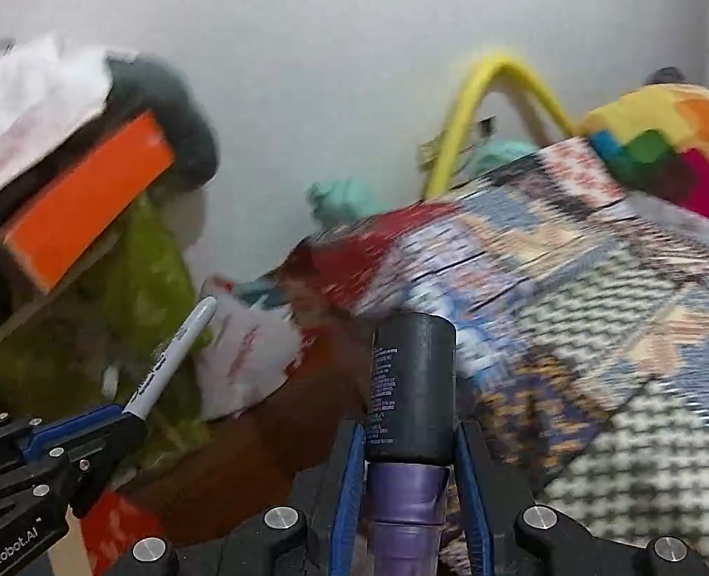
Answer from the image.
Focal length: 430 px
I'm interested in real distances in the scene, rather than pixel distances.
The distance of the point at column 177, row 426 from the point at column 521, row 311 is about 0.780 m.
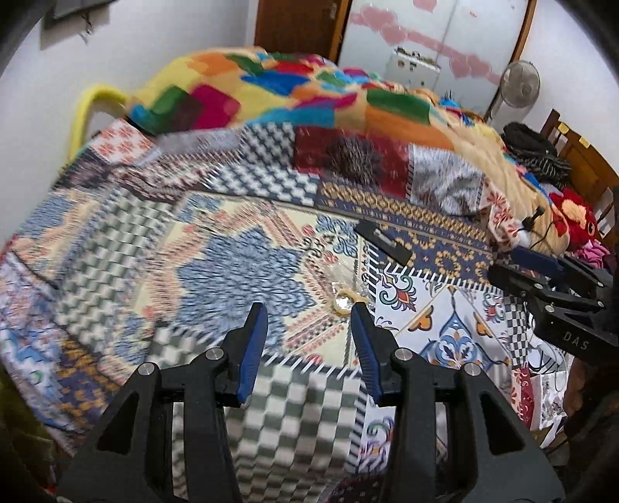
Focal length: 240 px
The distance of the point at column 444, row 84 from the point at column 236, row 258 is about 2.159 m.
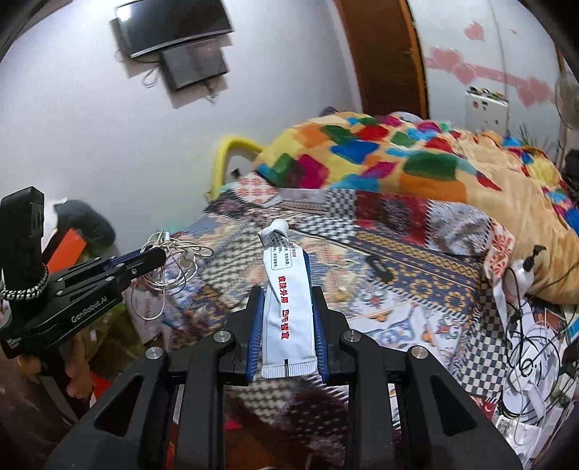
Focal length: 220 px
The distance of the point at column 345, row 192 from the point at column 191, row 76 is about 1.116 m.
